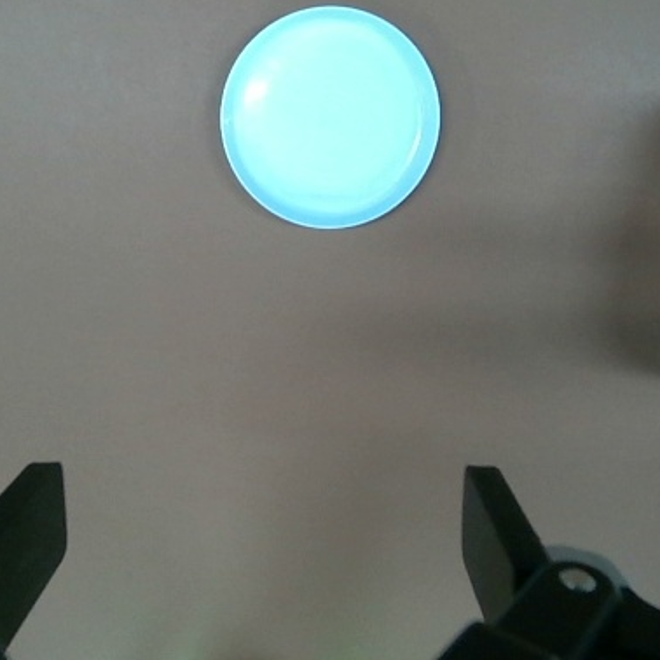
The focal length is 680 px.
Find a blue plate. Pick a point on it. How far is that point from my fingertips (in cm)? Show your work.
Where the fingertips would meet: pixel (263, 504), depth ≈ 16.4 cm
Blue plate: pixel (329, 117), depth ≈ 58.7 cm
Forward = object depth - fingertip depth = 58.7 - 16.4 = 42.3 cm
Right of the fingertips ≈ 3.1 cm
Down from the fingertips ≈ -17.5 cm
Straight-line distance = sqrt(forward^2 + right^2 + down^2) = sqrt(42.3^2 + 3.1^2 + (-17.5)^2) = 45.9 cm
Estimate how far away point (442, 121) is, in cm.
59.2
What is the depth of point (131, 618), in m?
0.673
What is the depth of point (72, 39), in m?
0.582
